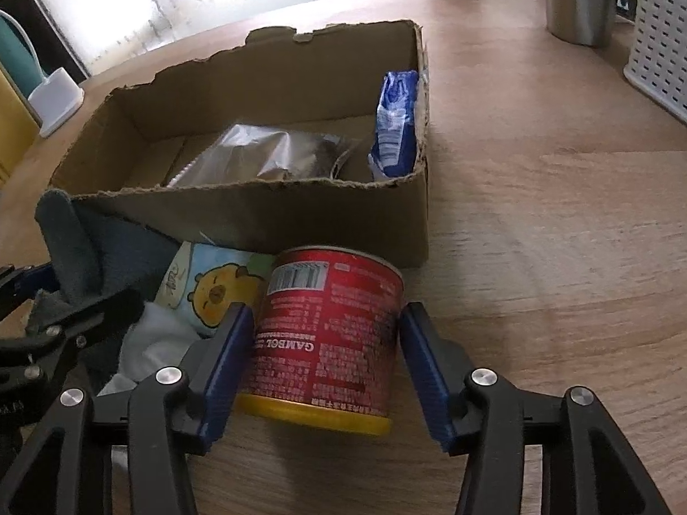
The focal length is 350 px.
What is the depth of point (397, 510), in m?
0.102
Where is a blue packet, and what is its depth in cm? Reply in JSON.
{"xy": [396, 120], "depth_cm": 13.6}
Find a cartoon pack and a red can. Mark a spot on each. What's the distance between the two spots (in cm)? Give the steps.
Cartoon pack: pixel (212, 294), depth ≈ 15.9 cm
Red can: pixel (336, 329), depth ≈ 10.4 cm
Offset in the image plane ≈ 5.8 cm
Depth offset = 15.9 - 10.4 = 5.5 cm
Straight-line distance = √(offset in the image plane² + depth offset²) = √(5.8² + 5.5²) = 8.0 cm
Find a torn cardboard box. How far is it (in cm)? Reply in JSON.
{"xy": [273, 210], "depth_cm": 13.5}
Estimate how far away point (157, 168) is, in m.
0.269
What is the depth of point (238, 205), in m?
0.135
